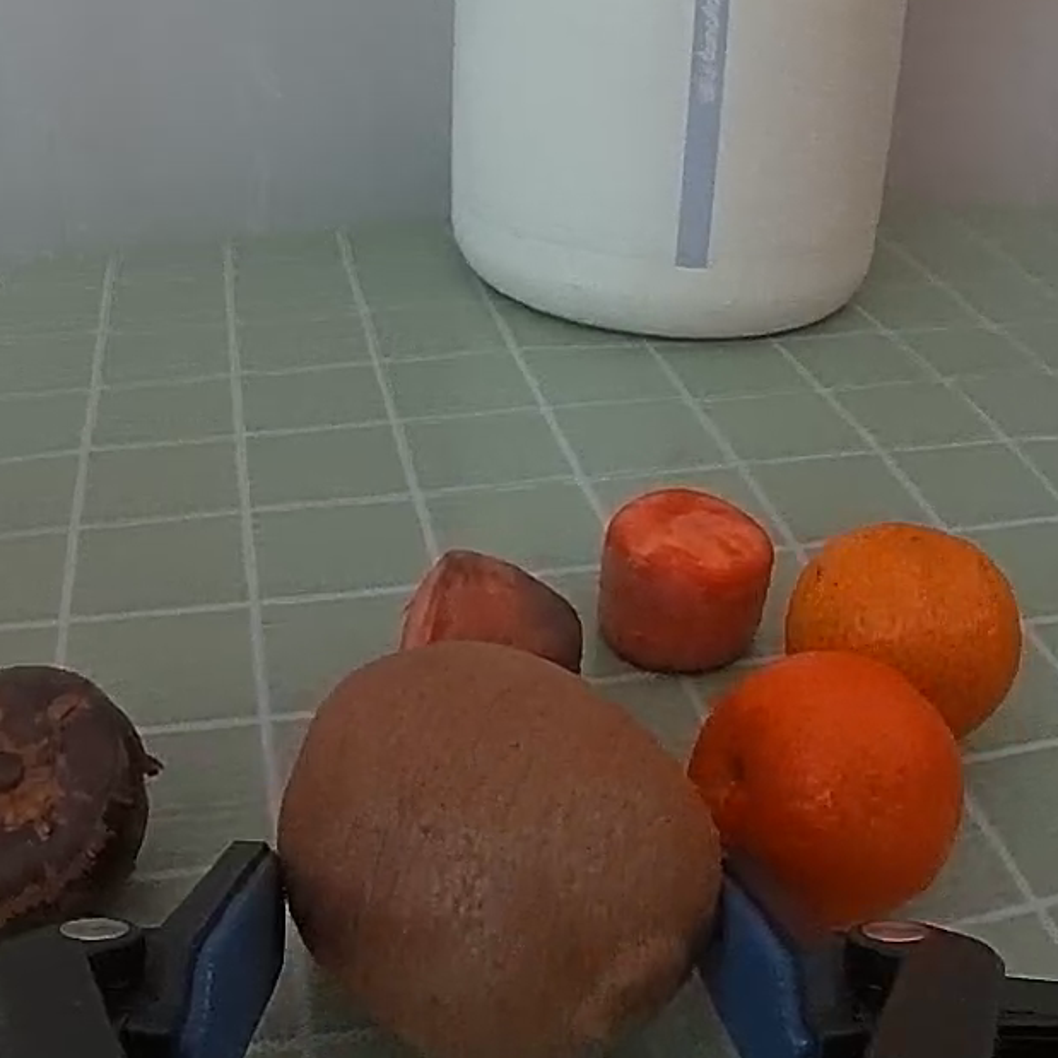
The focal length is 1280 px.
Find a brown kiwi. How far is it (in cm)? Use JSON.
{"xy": [499, 864], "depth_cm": 12.3}
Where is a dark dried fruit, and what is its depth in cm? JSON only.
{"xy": [16, 793], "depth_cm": 16.3}
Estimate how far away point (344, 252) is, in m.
0.397
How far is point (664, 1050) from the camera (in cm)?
15.9
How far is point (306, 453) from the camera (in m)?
0.291
